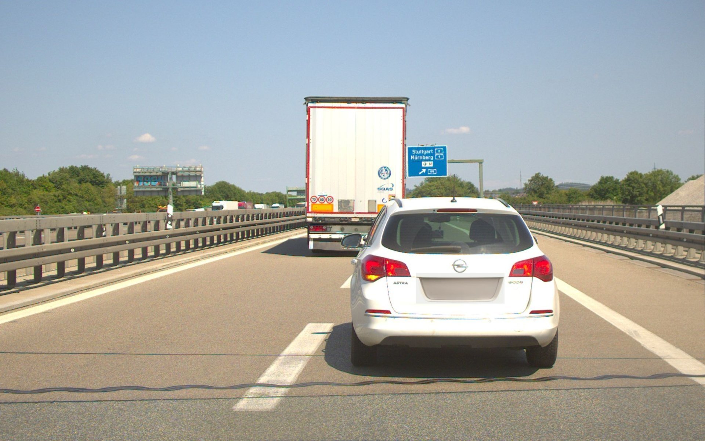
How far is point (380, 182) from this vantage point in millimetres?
31491

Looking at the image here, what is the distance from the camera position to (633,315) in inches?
632

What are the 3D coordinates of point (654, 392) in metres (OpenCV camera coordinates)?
(2.33, 1.35, 9.66)

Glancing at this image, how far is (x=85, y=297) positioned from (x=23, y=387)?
342 inches

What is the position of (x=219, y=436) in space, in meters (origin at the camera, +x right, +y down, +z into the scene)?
(-0.82, 1.37, 7.87)

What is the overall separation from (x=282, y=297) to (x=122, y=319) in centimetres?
390

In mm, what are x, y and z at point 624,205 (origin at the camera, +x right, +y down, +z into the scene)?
(9947, -380, 45677)

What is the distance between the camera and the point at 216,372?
1062 centimetres

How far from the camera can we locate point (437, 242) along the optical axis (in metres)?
9.55

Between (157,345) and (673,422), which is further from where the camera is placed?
(157,345)

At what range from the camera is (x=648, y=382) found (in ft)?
33.9

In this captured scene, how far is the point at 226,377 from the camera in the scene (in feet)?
34.7

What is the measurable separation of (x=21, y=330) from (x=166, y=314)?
7.76ft

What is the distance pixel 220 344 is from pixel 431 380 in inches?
133

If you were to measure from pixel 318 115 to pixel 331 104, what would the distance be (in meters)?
0.45

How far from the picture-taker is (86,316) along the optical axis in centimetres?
1565

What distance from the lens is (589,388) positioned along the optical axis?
9.86m

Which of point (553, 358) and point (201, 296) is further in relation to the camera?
point (201, 296)

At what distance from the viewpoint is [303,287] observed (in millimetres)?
20482

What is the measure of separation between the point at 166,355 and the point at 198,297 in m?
6.73

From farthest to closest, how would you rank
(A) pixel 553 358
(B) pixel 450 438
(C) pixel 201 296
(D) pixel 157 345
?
1. (C) pixel 201 296
2. (D) pixel 157 345
3. (A) pixel 553 358
4. (B) pixel 450 438

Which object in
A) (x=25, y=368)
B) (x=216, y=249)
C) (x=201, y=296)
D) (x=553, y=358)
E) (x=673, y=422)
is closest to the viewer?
(x=673, y=422)
